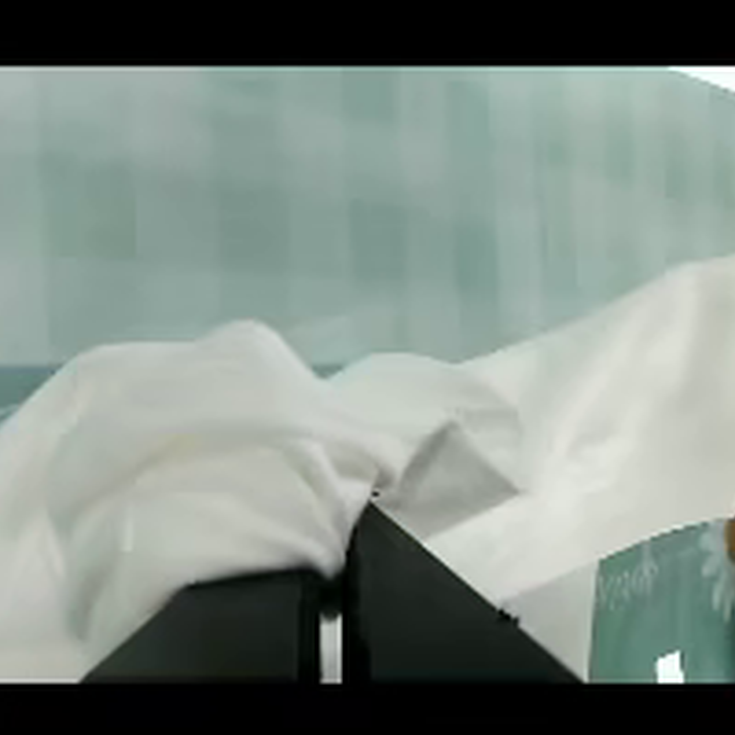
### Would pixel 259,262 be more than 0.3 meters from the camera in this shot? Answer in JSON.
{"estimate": true}

